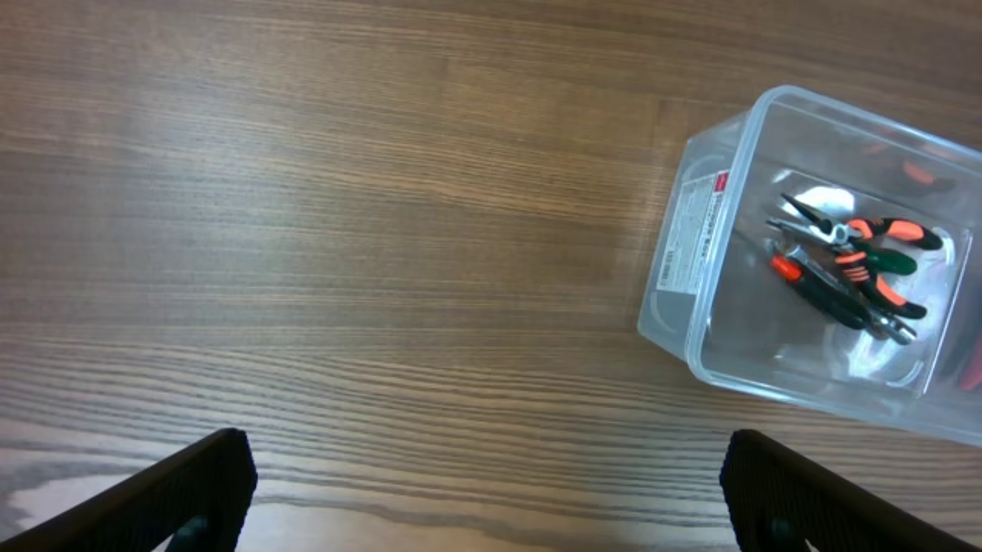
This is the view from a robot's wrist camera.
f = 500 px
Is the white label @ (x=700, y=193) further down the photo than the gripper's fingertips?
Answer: no
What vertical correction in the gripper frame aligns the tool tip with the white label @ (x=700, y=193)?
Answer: down by 2.3cm
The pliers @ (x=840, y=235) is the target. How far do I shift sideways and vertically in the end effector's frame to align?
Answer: right by 27.8cm, then down by 7.0cm
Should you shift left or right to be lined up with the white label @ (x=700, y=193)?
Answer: right
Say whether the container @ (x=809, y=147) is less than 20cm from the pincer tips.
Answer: no
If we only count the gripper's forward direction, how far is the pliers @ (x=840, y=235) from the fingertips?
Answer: approx. 29.9cm
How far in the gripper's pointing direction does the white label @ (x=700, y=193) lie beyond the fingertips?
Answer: approx. 25.1cm
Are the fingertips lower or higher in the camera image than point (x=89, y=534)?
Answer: higher
